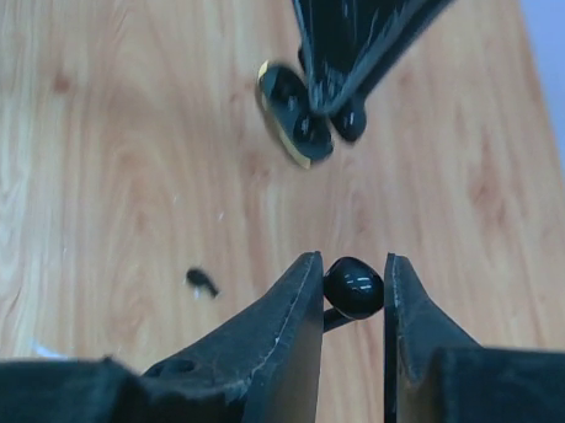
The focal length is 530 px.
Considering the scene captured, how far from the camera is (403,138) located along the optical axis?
57.1 centimetres

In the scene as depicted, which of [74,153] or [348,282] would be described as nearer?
[348,282]

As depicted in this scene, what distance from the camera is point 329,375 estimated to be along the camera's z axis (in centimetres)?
46.0

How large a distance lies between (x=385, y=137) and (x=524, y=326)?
0.264 m

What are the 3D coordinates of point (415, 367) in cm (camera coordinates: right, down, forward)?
(1.8, 2.1, 7.0)

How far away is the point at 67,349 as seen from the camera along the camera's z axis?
1.305ft

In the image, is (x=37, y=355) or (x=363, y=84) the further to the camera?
(x=37, y=355)

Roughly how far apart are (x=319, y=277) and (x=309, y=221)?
1.224ft

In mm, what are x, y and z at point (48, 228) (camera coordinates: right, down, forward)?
(-168, 12, 418)

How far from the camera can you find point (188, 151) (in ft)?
1.559

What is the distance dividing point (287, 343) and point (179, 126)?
0.415 meters

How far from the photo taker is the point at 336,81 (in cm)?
23.5

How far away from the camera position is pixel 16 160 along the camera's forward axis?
0.424m

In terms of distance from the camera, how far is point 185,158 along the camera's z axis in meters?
0.472

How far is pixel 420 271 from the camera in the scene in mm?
527

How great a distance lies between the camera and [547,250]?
1.987 feet

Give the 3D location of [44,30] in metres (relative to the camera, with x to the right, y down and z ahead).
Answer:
(-0.190, -0.148, 0.461)

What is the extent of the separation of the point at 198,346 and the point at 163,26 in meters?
0.466

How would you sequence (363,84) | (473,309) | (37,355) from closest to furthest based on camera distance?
(363,84) → (37,355) → (473,309)

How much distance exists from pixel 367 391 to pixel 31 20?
1.378 ft

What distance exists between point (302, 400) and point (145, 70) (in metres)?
0.436

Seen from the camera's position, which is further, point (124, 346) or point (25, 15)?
point (25, 15)

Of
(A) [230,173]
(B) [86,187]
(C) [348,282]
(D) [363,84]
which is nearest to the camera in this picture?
(C) [348,282]
